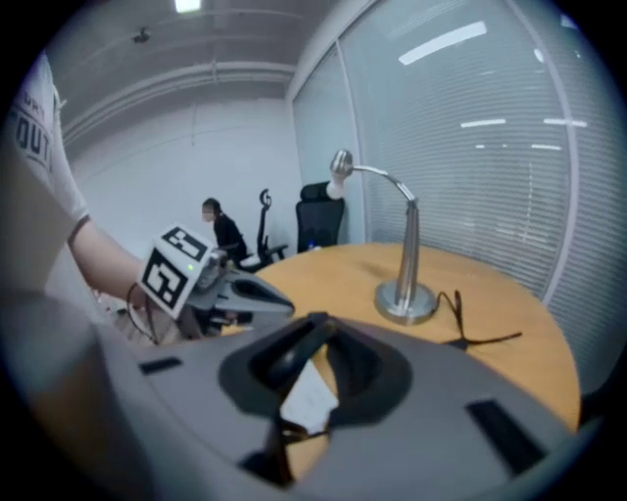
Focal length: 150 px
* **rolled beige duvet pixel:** not in frame
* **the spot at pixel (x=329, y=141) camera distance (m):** 1.2
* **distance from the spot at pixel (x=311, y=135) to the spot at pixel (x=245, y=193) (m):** 1.1
